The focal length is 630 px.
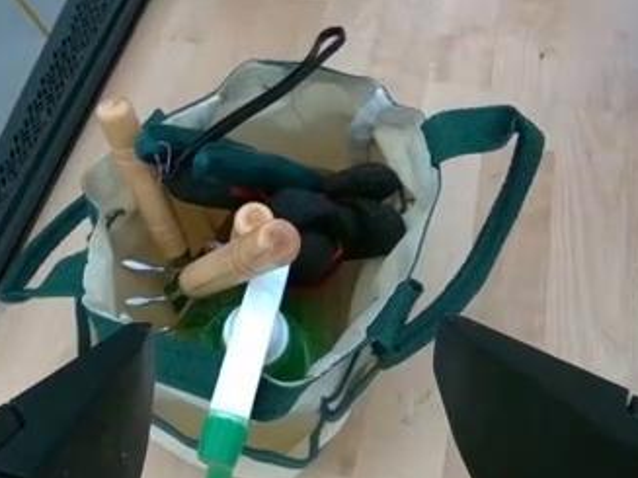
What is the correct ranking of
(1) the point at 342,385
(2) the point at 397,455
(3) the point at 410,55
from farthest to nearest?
(3) the point at 410,55 → (2) the point at 397,455 → (1) the point at 342,385

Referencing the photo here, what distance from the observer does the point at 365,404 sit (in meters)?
0.38

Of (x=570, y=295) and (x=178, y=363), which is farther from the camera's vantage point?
(x=570, y=295)

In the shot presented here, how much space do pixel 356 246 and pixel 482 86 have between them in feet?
0.80

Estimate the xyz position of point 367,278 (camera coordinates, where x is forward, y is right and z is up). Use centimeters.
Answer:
(31.0, 2.2, -1.9)

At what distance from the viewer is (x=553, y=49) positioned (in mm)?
513

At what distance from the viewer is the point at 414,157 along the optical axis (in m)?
0.30

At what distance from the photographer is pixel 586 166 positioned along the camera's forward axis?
458mm

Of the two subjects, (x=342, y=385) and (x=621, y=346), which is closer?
(x=342, y=385)

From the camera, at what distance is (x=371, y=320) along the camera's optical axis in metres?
0.26

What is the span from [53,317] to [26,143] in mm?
522

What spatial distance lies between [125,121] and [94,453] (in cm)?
21.7

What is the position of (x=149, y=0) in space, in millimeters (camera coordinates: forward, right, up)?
(552, -153, 215)

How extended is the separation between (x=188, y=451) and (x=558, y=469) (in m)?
0.22

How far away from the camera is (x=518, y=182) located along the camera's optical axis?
0.31 m

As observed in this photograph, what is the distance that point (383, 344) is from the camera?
10.06 inches

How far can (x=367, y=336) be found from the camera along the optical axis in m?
0.25

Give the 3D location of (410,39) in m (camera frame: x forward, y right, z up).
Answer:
(0.521, 0.072, 0.160)

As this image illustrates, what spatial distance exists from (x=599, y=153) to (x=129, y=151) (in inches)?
13.20

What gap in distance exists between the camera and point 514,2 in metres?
0.54

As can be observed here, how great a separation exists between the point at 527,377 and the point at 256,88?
245 millimetres

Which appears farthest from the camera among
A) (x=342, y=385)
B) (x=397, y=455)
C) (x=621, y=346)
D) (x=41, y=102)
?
(x=41, y=102)

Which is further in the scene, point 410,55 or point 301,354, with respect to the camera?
point 410,55
